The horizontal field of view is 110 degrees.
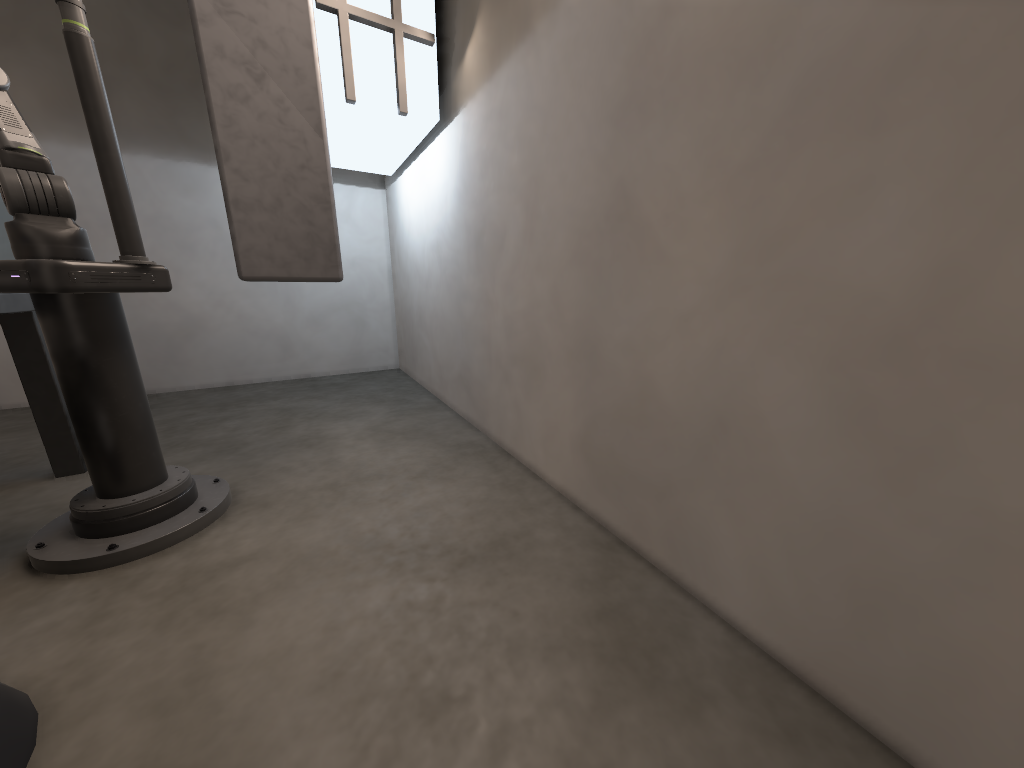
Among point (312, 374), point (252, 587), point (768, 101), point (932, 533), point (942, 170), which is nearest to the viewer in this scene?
point (942, 170)

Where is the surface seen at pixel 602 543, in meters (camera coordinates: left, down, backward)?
(-0.286, 0.504, -1.144)

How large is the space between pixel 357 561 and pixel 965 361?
1.345 meters

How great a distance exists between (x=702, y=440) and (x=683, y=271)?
406 mm

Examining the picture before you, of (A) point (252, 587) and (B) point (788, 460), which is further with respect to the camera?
(A) point (252, 587)

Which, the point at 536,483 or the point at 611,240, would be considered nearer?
the point at 611,240

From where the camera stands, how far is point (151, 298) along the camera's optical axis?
2.606 metres

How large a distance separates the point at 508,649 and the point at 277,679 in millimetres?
479

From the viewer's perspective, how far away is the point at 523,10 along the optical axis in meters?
1.247

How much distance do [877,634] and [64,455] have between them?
266.8 centimetres

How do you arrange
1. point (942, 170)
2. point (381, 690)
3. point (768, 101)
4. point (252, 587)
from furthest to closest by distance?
point (252, 587) > point (381, 690) > point (768, 101) > point (942, 170)

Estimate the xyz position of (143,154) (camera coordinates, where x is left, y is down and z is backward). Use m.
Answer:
(2.474, -1.541, -2.430)

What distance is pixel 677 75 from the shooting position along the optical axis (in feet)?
2.662

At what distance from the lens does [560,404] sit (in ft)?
4.430

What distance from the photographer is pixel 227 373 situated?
9.598 feet

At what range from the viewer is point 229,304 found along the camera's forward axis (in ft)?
9.298

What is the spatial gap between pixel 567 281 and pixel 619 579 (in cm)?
92.3

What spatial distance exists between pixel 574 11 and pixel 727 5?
0.537m

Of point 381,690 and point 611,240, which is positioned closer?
point 381,690

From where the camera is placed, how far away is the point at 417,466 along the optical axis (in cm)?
163.2

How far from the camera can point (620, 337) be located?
3.458 ft

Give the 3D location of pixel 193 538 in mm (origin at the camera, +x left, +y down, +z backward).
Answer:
(1022, 496, -1161)

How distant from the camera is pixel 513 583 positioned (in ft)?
3.242
